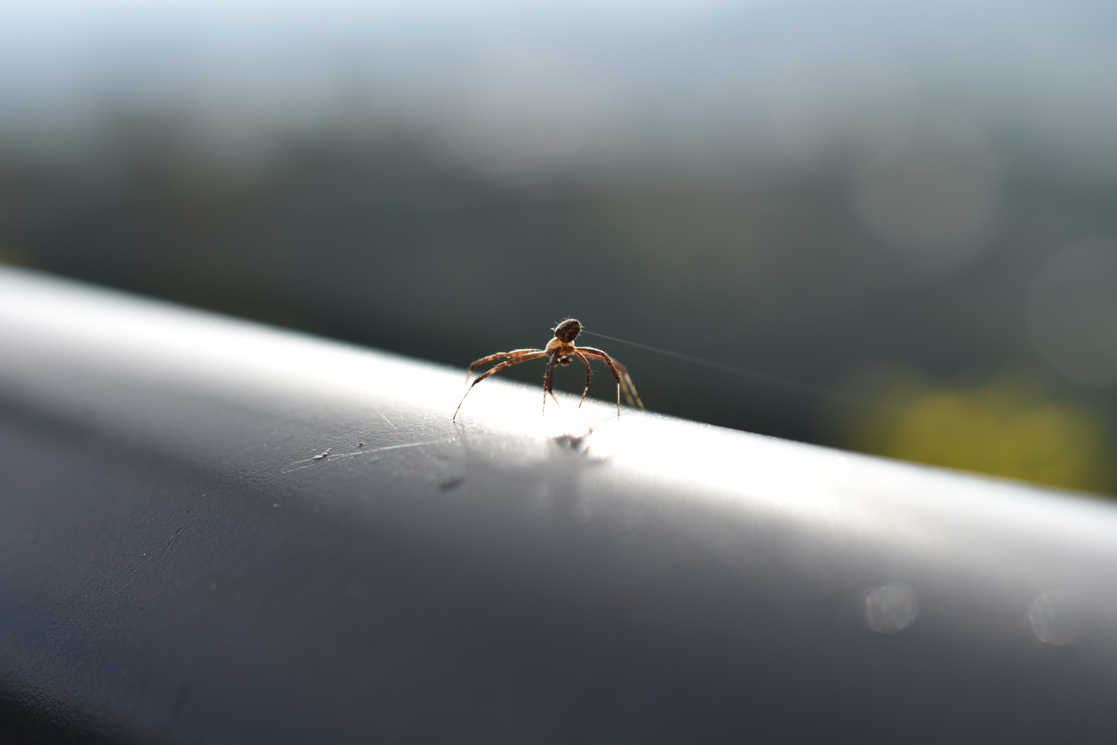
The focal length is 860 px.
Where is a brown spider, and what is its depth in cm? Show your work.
Location: (561, 356)
Edges: (469, 365), (626, 370)
Apparent span = √((626 − 469)² + (370 − 365)²) = 157 px
Actual span ≈ 1.4 cm
Depth = focal length × actual span ÷ apparent span = 860 × 1.4 ÷ 157 = 7.7 cm
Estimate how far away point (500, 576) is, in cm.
3.0
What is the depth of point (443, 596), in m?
0.030
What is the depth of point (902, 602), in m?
0.030
